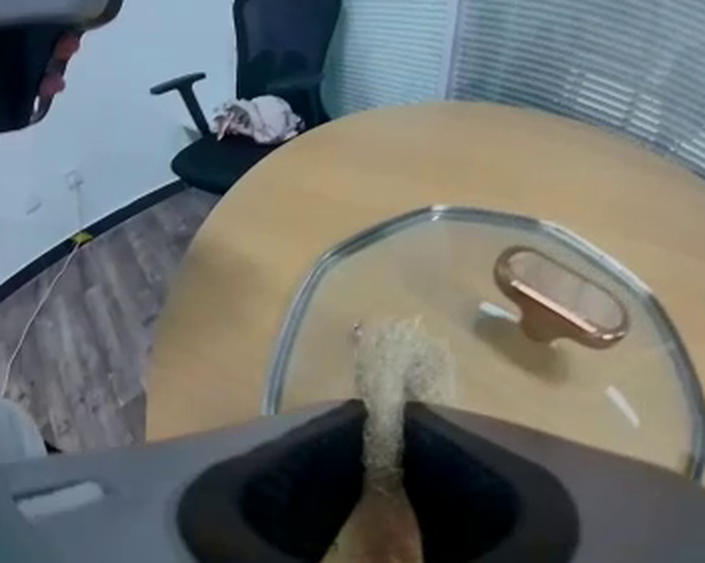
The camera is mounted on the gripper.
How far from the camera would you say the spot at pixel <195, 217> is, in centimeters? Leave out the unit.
158.1
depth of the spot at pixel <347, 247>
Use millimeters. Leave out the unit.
255
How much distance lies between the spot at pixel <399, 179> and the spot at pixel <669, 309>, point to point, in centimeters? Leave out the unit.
31.6
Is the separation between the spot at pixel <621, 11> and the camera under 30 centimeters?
No
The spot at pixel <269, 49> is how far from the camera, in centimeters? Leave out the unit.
105.2
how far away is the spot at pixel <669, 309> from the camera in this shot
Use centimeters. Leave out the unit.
19.3
